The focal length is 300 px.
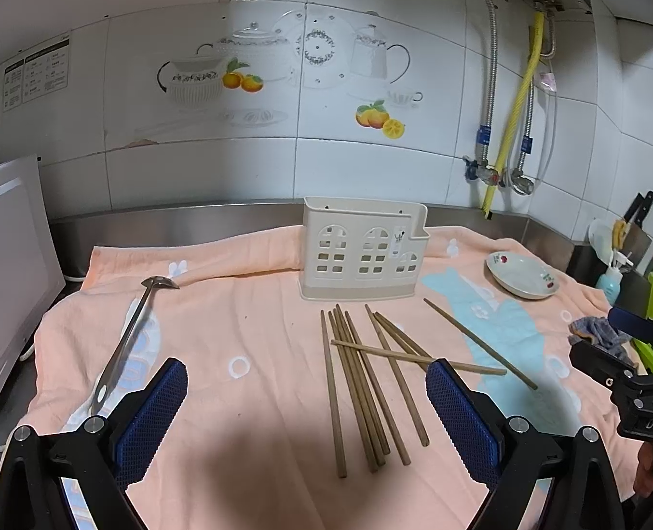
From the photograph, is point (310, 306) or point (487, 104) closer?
point (310, 306)

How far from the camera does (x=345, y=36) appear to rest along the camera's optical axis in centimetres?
38.9

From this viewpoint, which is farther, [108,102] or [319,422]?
[108,102]

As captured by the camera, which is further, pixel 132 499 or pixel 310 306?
pixel 310 306

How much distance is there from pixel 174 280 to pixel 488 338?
490mm

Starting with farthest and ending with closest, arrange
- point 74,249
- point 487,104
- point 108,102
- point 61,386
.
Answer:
point 487,104 > point 74,249 > point 108,102 > point 61,386

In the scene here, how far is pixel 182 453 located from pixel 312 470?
11.6 centimetres

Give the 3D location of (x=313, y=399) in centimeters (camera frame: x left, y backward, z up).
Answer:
(1.2, -28.0, -13.6)

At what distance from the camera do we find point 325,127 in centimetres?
46.2

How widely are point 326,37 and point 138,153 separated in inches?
14.21

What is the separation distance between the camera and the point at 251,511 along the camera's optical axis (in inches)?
6.56

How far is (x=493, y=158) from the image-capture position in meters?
0.572

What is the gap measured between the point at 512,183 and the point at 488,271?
22.3cm

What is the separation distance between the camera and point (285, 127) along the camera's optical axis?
0.444 m

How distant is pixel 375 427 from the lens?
0.840 ft

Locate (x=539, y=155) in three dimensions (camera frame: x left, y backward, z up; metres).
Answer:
(-0.577, -0.606, 0.297)

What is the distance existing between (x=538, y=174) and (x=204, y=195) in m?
0.810

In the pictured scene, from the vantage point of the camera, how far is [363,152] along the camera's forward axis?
0.501 metres

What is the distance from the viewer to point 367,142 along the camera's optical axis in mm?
496

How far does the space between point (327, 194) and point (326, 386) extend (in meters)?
0.339

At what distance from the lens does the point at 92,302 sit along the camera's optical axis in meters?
0.308

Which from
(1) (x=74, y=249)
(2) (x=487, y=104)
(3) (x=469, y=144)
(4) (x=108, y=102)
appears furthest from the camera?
(3) (x=469, y=144)

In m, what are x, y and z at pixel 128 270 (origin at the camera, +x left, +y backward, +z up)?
(0.334, -0.422, -0.005)
